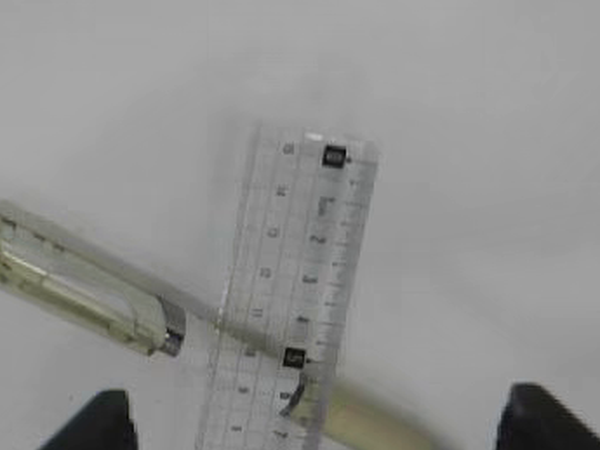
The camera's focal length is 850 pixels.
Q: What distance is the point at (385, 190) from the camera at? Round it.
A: Approx. 21 cm.
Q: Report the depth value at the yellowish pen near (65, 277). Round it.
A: Approx. 20 cm.
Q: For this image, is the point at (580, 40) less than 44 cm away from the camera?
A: Yes.
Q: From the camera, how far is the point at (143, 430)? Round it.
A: Approx. 22 cm.
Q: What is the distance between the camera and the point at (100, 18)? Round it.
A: Approx. 19 cm.
